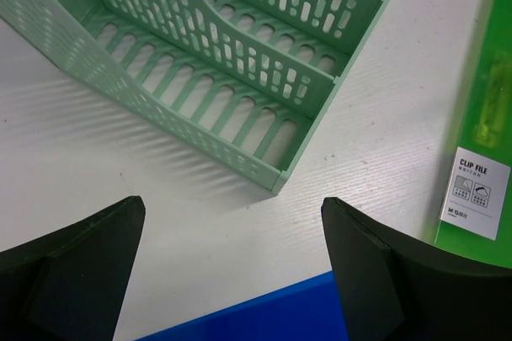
For the next grasp on the mint-green file rack at (226, 62), shift left or shift right? Pretty sure it's left.
Tell me whether the jaws would still fall short of the mint-green file rack at (226, 62) once pushed 10 cm along their axis. Yes or no? Yes.
In this wrist-cam shot, is the blue folder at (251, 327) on the left or the right side of the fingers? Right!
